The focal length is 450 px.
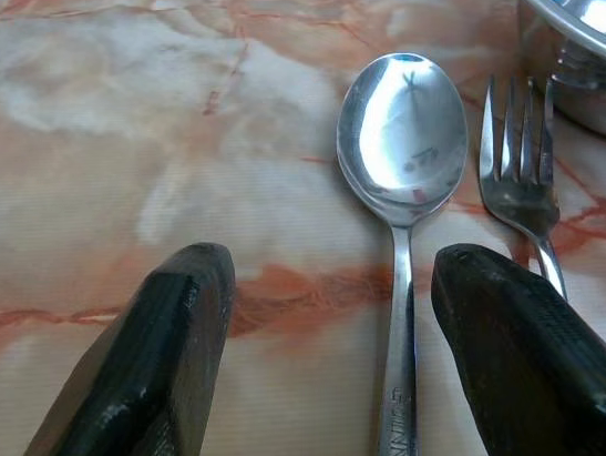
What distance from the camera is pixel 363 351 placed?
0.11 metres

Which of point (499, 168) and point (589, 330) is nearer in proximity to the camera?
point (589, 330)

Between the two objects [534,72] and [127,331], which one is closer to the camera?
[127,331]

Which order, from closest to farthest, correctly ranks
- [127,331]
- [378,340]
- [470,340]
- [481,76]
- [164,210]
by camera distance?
1. [127,331]
2. [470,340]
3. [378,340]
4. [164,210]
5. [481,76]

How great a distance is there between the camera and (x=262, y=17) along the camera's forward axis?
0.649ft

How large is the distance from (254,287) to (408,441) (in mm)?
54

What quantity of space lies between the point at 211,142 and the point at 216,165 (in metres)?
0.01

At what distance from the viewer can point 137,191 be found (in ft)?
0.47

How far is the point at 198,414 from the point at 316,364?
42 mm

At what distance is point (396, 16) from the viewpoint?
0.656 feet

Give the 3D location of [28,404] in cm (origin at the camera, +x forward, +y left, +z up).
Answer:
(10.7, 6.6, -4.2)

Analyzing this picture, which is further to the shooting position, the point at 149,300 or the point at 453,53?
the point at 453,53

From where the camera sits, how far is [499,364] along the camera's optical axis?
0.07 m

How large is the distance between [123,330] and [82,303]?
65mm

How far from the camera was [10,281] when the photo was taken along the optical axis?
0.12 m

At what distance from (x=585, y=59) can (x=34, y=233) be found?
17.0 cm

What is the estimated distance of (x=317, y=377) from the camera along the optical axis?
0.364ft

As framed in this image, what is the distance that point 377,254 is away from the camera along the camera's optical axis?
0.427 ft

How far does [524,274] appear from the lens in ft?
0.26

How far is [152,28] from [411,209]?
139 millimetres

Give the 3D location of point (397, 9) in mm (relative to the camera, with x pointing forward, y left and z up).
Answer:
(203, -42, 99)

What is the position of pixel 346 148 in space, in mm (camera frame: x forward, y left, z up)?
(141, -13, 25)

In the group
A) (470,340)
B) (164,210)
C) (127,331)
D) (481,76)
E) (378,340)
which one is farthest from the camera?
(481,76)
